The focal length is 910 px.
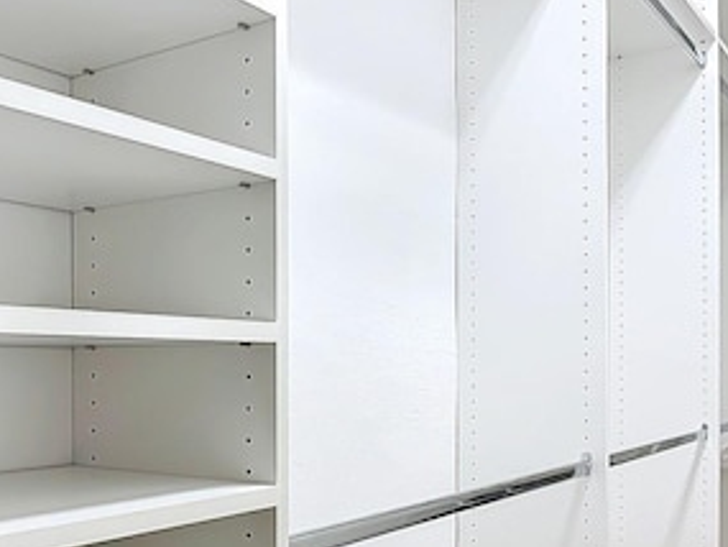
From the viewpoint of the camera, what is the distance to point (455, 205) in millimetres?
1998

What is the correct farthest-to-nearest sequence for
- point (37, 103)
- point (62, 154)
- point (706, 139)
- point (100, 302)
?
point (706, 139)
point (100, 302)
point (62, 154)
point (37, 103)

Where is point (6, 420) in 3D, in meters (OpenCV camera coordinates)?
(-0.46, 0.19, 1.11)

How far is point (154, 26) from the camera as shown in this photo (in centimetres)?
107

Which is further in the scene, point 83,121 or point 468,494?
point 468,494

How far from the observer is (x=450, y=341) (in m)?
1.95

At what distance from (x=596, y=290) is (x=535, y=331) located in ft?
0.49

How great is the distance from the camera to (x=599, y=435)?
182 centimetres

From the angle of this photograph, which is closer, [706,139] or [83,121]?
[83,121]

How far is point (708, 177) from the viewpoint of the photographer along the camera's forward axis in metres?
2.79

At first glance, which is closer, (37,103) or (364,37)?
(37,103)

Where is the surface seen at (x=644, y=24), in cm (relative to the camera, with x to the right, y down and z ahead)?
(73, -64, 254)

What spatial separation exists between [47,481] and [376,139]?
0.96 m

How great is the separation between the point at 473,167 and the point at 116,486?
121cm

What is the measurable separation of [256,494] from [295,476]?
1.59 ft

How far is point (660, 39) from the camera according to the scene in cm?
268

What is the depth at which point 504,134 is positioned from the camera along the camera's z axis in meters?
1.96

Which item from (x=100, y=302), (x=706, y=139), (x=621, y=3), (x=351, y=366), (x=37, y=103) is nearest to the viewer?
(x=37, y=103)

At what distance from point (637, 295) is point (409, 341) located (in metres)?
1.23

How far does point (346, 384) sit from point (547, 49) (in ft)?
2.65

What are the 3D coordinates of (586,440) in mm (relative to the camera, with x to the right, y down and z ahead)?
(439, 338, 1820)

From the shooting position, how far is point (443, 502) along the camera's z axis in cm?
160

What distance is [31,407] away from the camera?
115 cm
